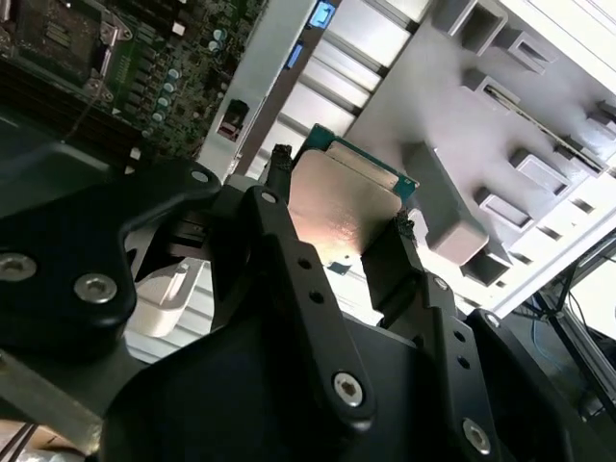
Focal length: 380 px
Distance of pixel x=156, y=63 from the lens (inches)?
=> 12 in
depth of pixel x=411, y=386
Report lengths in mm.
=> 78 mm
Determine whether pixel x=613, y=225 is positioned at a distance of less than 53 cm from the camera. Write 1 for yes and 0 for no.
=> 1
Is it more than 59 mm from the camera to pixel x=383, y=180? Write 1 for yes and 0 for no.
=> 1
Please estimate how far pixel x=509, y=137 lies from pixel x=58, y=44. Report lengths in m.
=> 0.39 m
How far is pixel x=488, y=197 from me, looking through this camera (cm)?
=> 36 cm
